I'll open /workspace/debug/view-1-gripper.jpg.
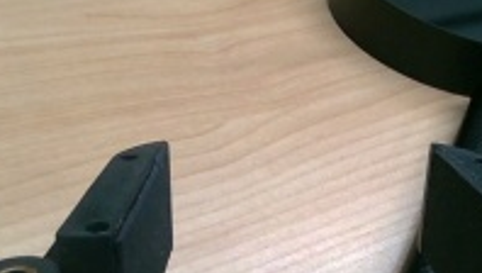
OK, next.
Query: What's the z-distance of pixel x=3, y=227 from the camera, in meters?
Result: around 0.177m
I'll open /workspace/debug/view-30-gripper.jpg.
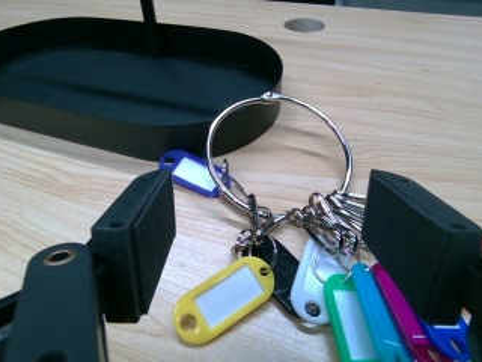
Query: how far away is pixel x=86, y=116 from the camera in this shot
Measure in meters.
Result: around 0.212m
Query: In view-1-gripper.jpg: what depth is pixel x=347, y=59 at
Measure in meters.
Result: around 0.271m
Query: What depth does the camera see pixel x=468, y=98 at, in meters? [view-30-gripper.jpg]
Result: around 0.266m
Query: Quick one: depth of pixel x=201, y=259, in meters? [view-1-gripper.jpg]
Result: around 0.177m
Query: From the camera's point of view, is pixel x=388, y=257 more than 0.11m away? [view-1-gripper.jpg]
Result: yes
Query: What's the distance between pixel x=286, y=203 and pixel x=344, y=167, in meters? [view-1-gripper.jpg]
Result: around 0.033m
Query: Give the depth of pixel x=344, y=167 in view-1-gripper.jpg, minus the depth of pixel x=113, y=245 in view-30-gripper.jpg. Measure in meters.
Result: 0.149m
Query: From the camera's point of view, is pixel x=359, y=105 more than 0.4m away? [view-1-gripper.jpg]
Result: no
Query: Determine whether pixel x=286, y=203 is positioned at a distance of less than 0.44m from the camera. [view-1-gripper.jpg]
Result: yes
